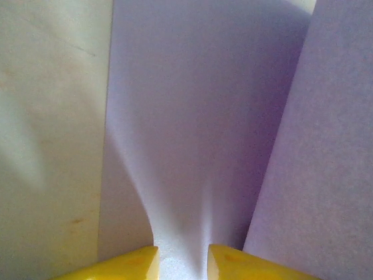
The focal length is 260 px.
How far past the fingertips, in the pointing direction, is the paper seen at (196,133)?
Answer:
Roughly 0.8 centimetres ahead of the tips.
